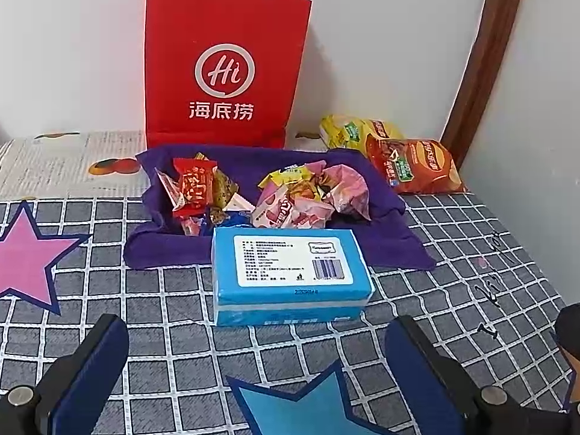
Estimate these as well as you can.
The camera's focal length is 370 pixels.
Operator: From the viewpoint of the camera, is the purple towel near (385, 240) to the right or left of the blue tissue box near (271, 275)?
Robot: right
Operator: Is the 7 inches finger gap too small to fit the blue tissue box near (271, 275)?
Robot: no
Operator: Which direction must the pink star be moved, horizontally, to be centred in the photograph?
Robot: right
Operator: I need the red paper bag near (224, 47) at the purple towel near (385, 240). Do I move it left or right in the picture?
Robot: right
Operator: Image-space vertical direction needed to move the red paper bag near (224, 47) onto the purple towel near (385, 240): up or down?
Robot: down
Operator: On screen, must the red paper bag near (224, 47) move down or up to reach the pink star?
Robot: down
